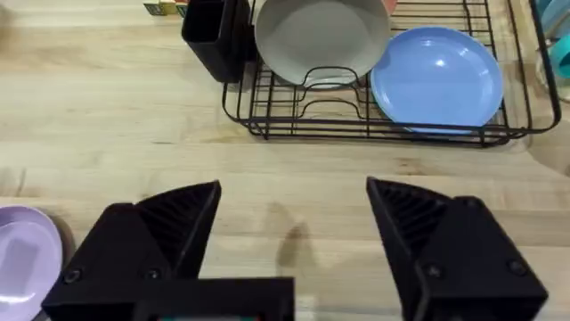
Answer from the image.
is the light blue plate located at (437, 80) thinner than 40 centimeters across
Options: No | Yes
Yes

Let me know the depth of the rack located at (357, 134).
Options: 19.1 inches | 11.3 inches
19.1 inches

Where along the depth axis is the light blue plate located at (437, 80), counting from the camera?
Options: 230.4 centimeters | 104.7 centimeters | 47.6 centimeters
47.6 centimeters

